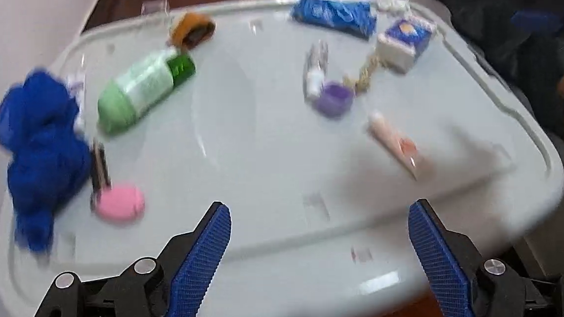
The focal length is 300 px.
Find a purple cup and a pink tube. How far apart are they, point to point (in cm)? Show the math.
Purple cup: pixel (334, 99), depth ~ 31.0 cm
Pink tube: pixel (393, 146), depth ~ 28.8 cm
Offset across the image ~ 7.3 cm
Depth offset = 31.0 - 28.8 = 2.2 cm
Straight-line distance = sqrt(offset across the image**2 + depth offset**2) = sqrt(7.3**2 + 2.2**2) = 7.6 cm
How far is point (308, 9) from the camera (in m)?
0.415
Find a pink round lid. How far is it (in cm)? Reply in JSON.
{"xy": [119, 203], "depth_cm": 20.5}
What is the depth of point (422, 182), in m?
0.271
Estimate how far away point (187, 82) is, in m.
0.326
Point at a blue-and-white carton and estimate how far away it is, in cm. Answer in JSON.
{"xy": [405, 38], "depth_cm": 38.0}
